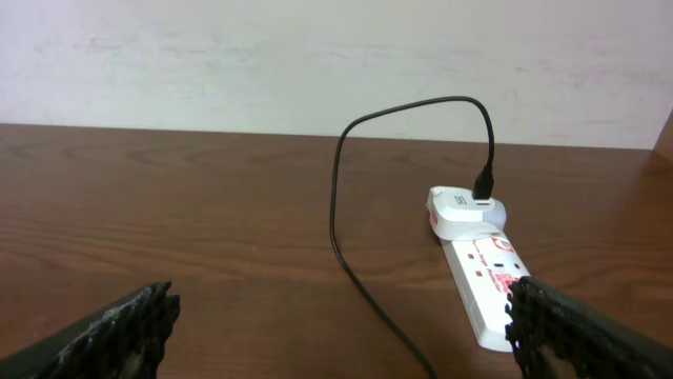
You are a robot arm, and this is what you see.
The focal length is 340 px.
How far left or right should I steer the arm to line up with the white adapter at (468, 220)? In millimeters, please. 128 right
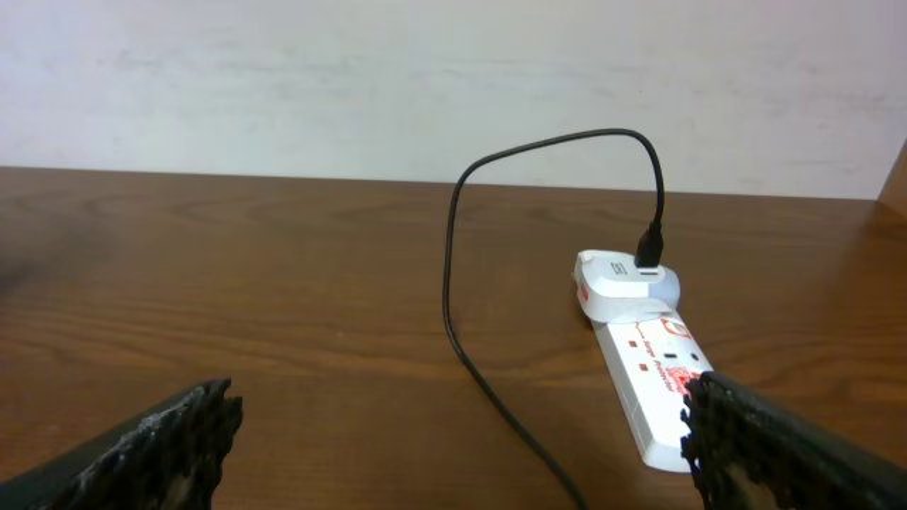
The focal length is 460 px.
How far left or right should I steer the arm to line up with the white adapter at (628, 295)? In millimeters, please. 126 right
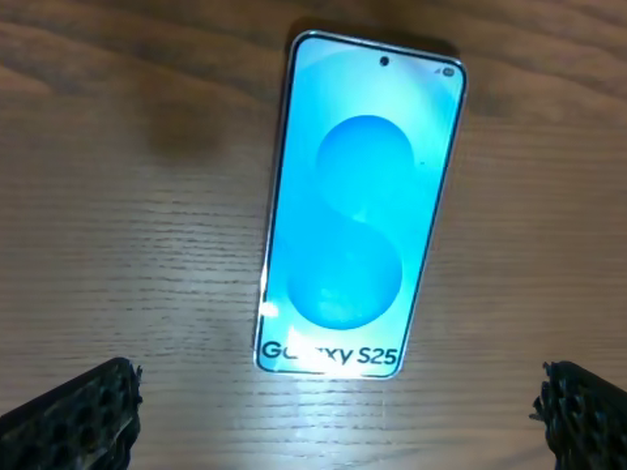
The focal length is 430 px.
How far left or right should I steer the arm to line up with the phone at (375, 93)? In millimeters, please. 14 right
